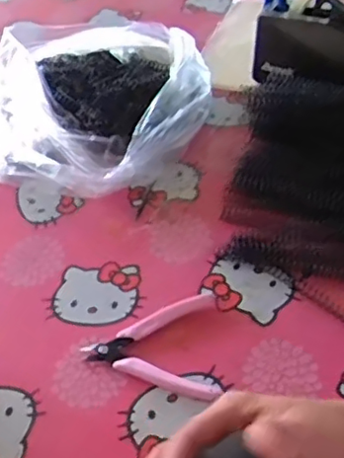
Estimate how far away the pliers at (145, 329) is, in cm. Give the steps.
Edge pixels: (80, 349), (222, 392)
True size parallel to the image plane ~ 13.1 cm
Size in the image = sqrt((222 - 80)**2 + (392 - 349)**2) = 148 px
Focal length ~ 600 px
Depth = focal length * true size / size in the image = 600 * 13.1 / 148 = 53.1 cm
